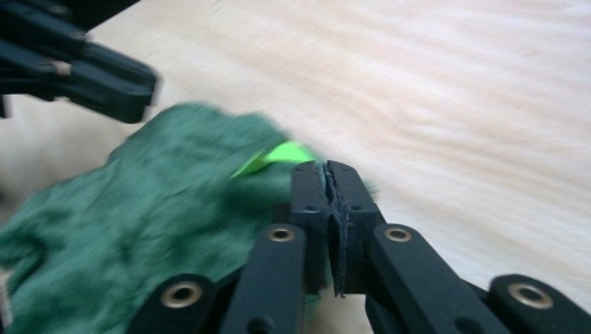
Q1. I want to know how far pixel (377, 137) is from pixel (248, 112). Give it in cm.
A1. 10.3 cm

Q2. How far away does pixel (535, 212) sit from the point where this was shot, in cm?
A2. 14.6 cm

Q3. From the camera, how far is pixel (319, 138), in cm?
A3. 20.7 cm

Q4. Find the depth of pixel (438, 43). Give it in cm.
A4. 23.9 cm

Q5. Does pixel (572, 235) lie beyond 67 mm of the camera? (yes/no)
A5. yes

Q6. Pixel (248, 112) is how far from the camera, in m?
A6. 0.241 m

